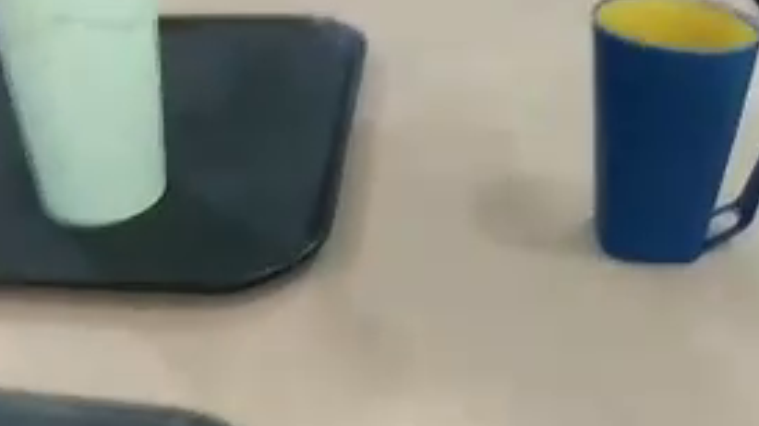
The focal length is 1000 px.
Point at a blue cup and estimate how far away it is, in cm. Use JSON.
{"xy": [671, 53], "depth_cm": 40.7}
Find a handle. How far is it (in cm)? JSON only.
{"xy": [746, 206], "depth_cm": 48.6}
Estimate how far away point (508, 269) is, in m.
0.475
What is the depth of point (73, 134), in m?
0.471
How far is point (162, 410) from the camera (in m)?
0.367
